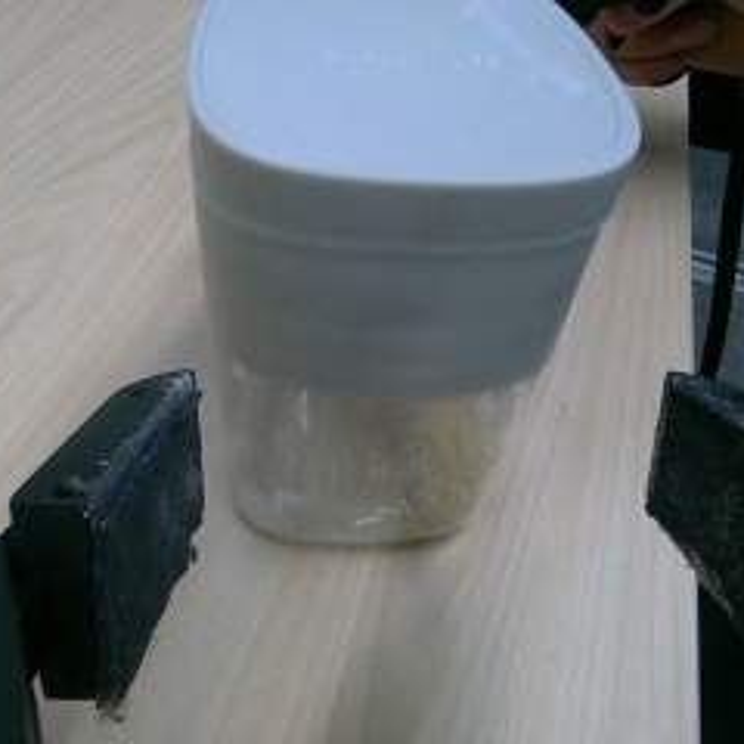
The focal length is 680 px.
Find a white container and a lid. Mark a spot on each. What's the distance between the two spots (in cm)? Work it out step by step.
White container: at (416, 125), depth ≈ 10.3 cm
Lid: at (379, 106), depth ≈ 10.5 cm
Difference across the image ≈ 0.7 cm
Depth difference = 10.5 − 10.3 = 0.2 cm
Total distance = √(difference across the image² + depth difference²) = √(0.7² + 0.2²) = 0.7 cm
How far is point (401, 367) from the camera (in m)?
0.119
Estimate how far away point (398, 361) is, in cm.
11.8
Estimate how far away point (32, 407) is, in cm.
19.9
